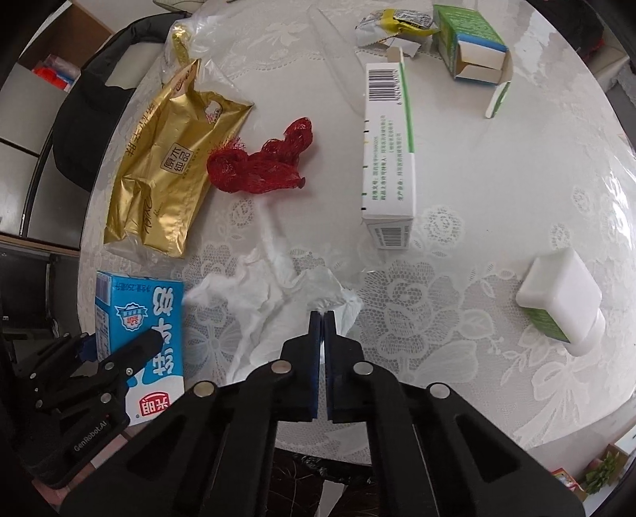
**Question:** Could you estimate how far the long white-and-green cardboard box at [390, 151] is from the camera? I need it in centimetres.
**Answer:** It's about 9 centimetres away.

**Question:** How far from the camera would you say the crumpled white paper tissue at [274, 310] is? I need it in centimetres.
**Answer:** 16 centimetres, roughly.

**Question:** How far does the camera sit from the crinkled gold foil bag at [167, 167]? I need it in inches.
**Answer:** Maybe 6 inches.

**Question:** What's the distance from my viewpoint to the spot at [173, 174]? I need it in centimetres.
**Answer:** Approximately 16 centimetres.

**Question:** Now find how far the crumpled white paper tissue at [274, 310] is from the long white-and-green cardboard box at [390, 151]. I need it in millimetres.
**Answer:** Somewhere around 118 millimetres.

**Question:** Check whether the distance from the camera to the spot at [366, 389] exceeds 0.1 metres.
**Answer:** Nope

